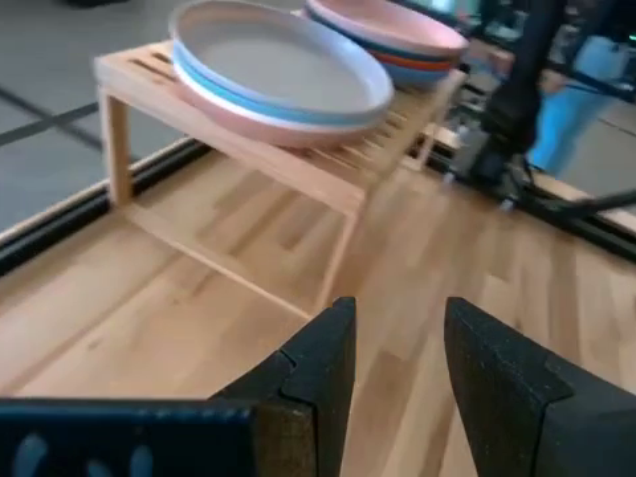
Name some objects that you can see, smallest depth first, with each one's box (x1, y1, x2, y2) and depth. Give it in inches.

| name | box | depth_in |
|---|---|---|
| blue plate | [172, 42, 382, 126] | 12.4 |
| pink plate | [176, 85, 370, 148] | 12.7 |
| wooden dish rack | [95, 41, 465, 319] | 12.9 |
| gray plate | [170, 1, 394, 121] | 15.8 |
| blue plate | [383, 64, 450, 86] | 18.3 |
| orange plate | [368, 49, 457, 72] | 19.0 |

